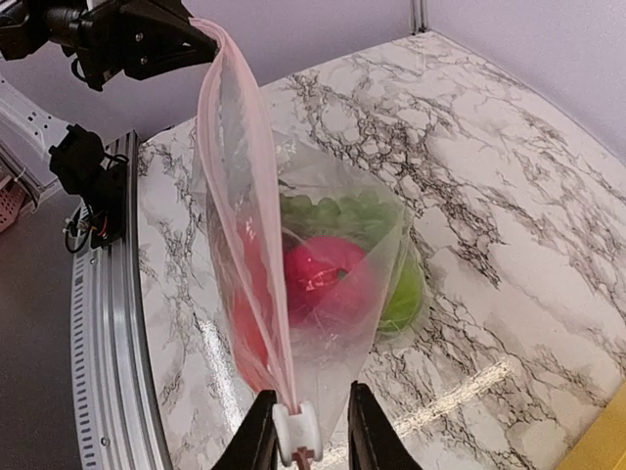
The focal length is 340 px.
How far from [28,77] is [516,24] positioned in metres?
0.953

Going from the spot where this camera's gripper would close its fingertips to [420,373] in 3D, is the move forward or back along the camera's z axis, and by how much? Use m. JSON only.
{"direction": "forward", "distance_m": 0.189}

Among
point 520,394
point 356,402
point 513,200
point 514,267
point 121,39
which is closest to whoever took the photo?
point 356,402

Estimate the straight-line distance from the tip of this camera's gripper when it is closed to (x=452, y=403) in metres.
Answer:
0.235

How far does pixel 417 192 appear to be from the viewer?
40.1cm

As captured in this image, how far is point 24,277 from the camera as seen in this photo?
1.610ft

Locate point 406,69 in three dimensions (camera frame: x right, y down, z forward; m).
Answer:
(0.191, -0.308, 0.567)

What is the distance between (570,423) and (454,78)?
21.68 inches

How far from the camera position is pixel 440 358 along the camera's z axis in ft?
0.936

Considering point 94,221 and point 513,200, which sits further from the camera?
point 94,221

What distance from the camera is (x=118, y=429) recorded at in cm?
30.3

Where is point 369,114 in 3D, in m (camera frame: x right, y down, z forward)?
(0.102, -0.188, 0.507)

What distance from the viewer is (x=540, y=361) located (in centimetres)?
25.4

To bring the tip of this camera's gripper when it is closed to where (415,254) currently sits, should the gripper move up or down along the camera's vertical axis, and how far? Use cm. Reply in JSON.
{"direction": "up", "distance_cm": 2.9}

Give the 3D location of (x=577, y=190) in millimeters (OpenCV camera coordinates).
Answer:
(361, -56, 344)

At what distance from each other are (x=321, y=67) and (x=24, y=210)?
771 millimetres

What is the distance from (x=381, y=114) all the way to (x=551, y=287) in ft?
1.157

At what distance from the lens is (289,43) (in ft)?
2.133

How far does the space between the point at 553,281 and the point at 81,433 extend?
0.579m

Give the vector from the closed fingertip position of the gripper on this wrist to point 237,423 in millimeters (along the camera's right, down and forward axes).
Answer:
(-67, 134, 197)

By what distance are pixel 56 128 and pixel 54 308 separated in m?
0.281

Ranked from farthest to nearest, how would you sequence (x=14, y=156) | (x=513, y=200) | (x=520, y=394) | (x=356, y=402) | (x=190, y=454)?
1. (x=14, y=156)
2. (x=513, y=200)
3. (x=190, y=454)
4. (x=520, y=394)
5. (x=356, y=402)

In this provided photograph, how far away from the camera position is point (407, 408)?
267 mm

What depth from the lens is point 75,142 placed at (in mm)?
415

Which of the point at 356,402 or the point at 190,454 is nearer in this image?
the point at 356,402

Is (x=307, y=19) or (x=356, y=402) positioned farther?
(x=307, y=19)

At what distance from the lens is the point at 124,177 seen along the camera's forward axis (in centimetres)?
55.8
